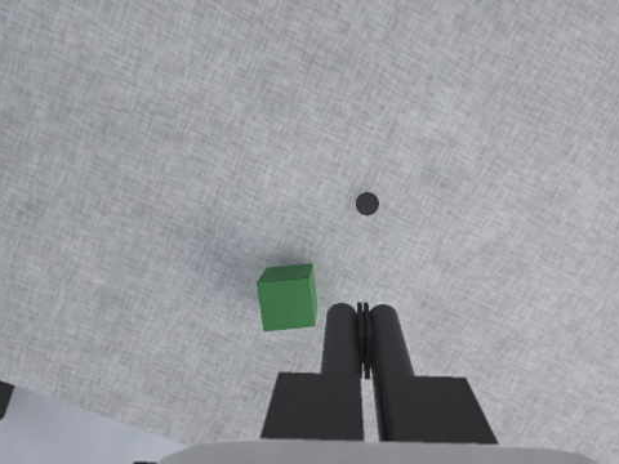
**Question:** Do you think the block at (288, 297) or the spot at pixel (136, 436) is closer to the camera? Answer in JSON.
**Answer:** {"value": "block at (288, 297)"}

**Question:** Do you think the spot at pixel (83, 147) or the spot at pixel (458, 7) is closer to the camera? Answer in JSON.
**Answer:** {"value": "spot at pixel (458, 7)"}

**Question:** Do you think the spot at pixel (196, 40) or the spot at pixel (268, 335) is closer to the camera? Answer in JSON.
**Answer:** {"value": "spot at pixel (196, 40)"}

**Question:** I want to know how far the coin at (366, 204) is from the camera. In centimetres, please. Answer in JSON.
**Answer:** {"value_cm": 25.7}

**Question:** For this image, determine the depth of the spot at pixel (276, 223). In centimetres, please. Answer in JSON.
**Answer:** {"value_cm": 26.7}

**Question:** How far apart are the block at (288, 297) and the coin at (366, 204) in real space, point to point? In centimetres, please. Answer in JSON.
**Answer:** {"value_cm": 9.3}

